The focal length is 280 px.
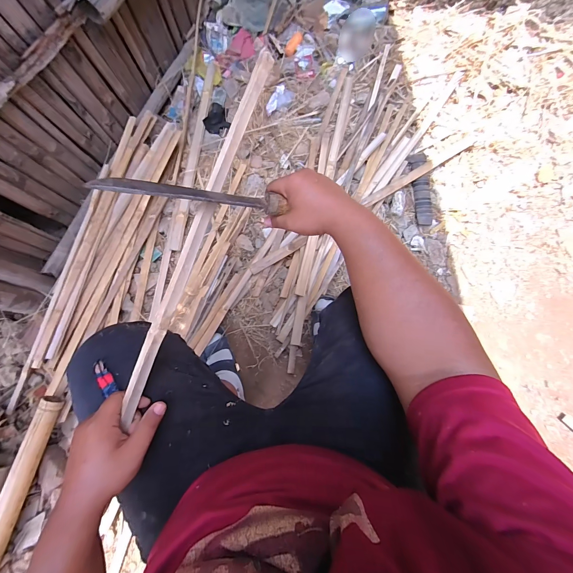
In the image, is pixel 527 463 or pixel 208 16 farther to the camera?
pixel 208 16

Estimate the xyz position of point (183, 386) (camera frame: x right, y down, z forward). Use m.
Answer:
(-0.157, 0.153, 0.428)

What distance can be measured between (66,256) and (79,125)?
0.37 metres

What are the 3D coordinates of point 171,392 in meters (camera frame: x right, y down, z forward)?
(-0.170, 0.157, 0.415)

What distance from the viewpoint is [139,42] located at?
0.89 metres

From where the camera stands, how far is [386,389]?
36.5cm

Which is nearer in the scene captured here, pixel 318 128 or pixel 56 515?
pixel 56 515

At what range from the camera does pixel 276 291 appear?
821mm

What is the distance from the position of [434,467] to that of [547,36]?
5.073 feet

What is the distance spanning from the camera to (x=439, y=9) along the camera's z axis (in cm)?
106.6

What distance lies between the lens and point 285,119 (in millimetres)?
947

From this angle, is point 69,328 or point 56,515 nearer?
point 56,515

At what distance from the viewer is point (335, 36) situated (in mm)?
1044

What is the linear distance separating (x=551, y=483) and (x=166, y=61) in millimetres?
1417

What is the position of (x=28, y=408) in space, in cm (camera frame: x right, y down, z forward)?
(-69.1, 32.7, 75.4)

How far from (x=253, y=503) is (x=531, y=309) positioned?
90.0cm

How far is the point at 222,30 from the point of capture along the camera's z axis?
1.08m

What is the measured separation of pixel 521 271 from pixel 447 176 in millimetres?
353

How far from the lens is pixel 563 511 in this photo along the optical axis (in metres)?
0.19

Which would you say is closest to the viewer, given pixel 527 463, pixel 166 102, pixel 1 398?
pixel 527 463

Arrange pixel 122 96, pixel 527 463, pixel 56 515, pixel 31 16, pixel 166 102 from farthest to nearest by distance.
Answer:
1. pixel 166 102
2. pixel 122 96
3. pixel 31 16
4. pixel 56 515
5. pixel 527 463

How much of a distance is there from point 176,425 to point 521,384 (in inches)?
35.53

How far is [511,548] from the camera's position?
18.0 cm
